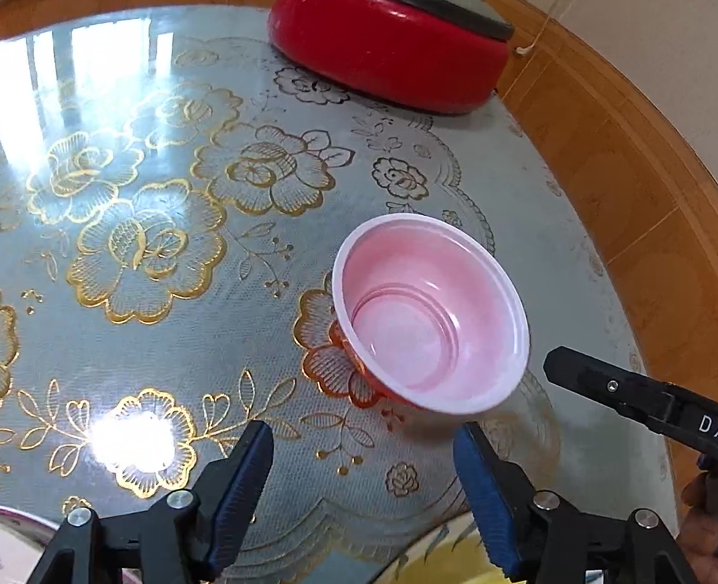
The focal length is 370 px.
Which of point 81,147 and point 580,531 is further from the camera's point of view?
point 81,147

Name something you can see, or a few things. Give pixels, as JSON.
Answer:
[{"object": "round glass-topped table", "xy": [70, 226]}]

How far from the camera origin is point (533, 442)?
0.232m

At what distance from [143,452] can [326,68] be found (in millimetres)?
406

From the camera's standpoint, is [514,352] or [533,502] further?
[514,352]

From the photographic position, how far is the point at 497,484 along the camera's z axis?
0.257 ft

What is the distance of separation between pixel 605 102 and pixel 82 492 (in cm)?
151.2

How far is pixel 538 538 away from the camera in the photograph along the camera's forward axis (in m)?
0.060

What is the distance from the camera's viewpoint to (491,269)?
0.222 m

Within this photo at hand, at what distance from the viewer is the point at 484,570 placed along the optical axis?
12.8cm

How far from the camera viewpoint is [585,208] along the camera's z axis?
3.565ft

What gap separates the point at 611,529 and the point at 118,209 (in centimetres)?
30.9

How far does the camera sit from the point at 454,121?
0.438 m

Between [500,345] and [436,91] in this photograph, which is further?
[436,91]

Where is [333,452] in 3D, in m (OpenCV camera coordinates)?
(-0.015, 0.089, 0.188)

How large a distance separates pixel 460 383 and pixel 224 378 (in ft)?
0.454

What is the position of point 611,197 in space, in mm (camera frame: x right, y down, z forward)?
(831, -339, 978)

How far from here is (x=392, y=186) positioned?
319 millimetres
